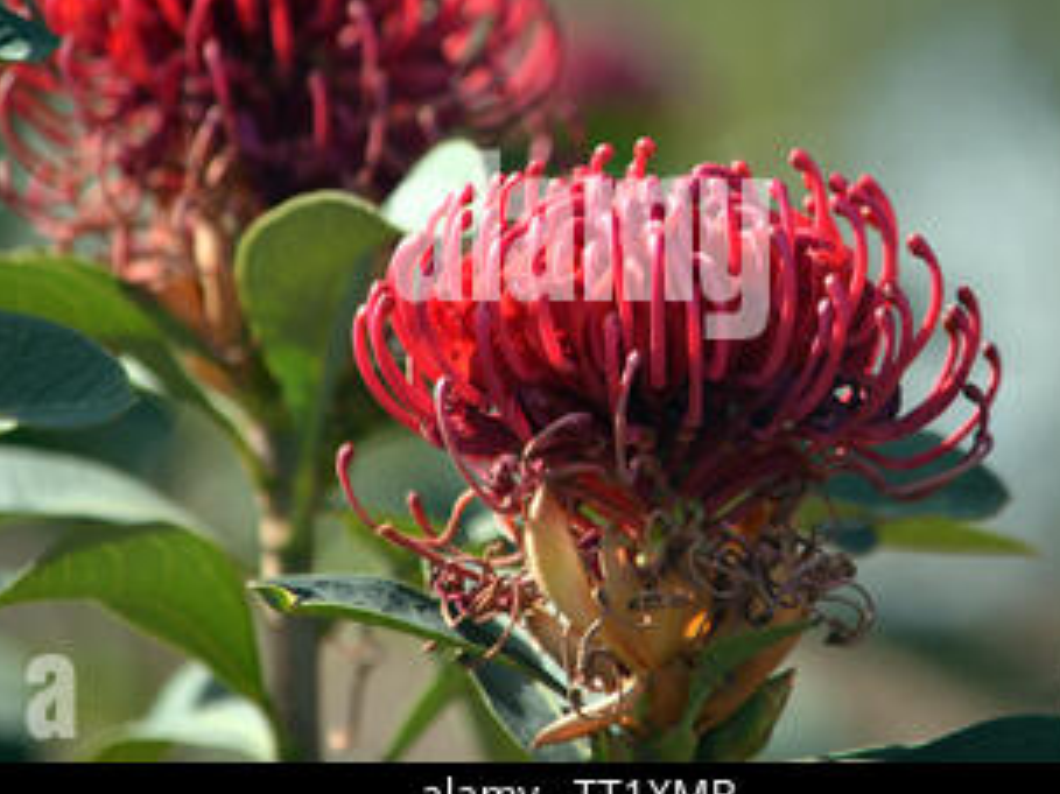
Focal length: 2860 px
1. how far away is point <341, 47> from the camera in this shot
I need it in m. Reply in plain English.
Maybe 0.46 meters.
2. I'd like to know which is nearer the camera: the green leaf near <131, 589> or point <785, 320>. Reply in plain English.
Closer: point <785, 320>
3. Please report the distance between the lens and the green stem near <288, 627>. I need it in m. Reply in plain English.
Looks like 0.46 meters.
